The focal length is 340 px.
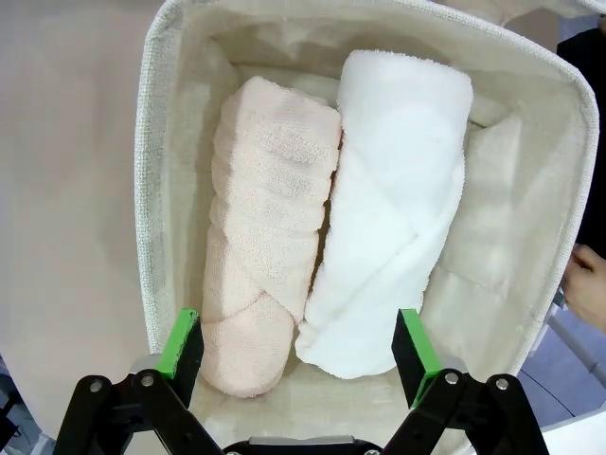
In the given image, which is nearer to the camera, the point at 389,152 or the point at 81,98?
the point at 389,152

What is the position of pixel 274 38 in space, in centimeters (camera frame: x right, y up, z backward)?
(-1.6, 10.8, -16.7)

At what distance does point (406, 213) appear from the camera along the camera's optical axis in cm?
17.8

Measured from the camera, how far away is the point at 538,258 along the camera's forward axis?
0.183m

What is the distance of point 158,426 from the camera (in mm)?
73

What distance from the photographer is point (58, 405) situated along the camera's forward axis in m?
0.350

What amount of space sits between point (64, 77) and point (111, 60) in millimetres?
48

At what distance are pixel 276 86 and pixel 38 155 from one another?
8.83 inches

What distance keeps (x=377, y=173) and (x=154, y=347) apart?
144mm

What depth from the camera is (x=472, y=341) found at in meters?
0.233

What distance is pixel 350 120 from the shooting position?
0.176 meters

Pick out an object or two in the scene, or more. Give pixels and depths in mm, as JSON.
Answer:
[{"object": "pale peach roll", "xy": [261, 236], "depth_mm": 197}, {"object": "white roll", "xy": [393, 218], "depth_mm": 181}]

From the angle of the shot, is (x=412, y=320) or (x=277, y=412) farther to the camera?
(x=277, y=412)

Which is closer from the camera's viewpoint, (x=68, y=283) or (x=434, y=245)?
(x=434, y=245)

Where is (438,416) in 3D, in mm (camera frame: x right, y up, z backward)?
(37, -49, -78)

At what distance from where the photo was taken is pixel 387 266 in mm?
196

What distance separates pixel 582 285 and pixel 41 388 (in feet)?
2.071

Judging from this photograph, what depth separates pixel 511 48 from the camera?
122mm
